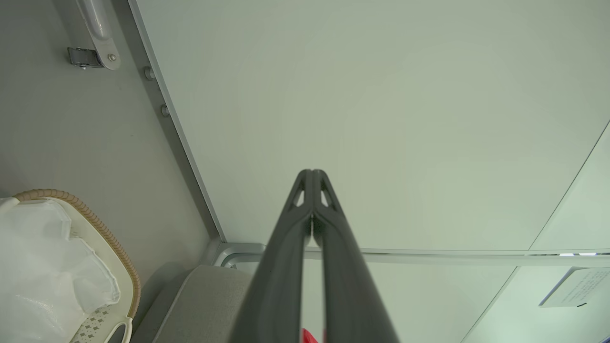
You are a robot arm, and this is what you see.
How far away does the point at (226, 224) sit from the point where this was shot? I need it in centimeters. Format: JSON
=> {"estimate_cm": 86.1}
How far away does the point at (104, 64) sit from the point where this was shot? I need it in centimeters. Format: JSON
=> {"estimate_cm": 43.8}
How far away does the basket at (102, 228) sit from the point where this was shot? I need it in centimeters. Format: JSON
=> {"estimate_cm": 35.2}
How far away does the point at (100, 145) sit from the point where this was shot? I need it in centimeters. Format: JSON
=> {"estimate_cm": 49.5}
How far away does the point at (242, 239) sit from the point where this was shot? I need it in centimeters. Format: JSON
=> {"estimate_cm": 89.7}
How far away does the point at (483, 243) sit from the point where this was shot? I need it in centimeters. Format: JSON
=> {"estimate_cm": 76.9}
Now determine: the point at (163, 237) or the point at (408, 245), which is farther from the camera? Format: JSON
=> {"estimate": "point at (408, 245)"}
